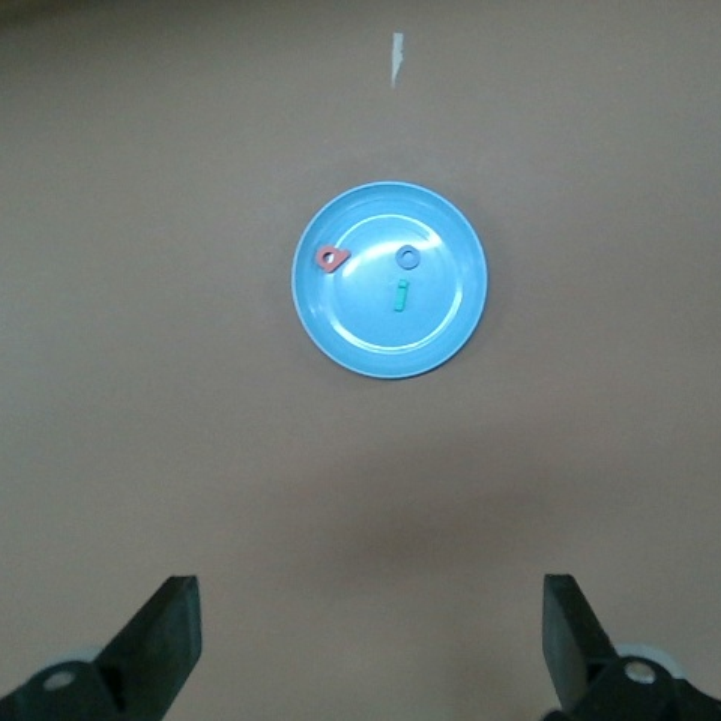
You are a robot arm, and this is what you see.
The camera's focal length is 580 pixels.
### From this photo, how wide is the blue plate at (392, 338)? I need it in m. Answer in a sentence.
For the blue plate at (392, 338), the width is 0.199 meters.

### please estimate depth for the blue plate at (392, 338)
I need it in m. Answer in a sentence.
In camera coordinates, the blue plate at (392, 338) has a depth of 0.616 meters.

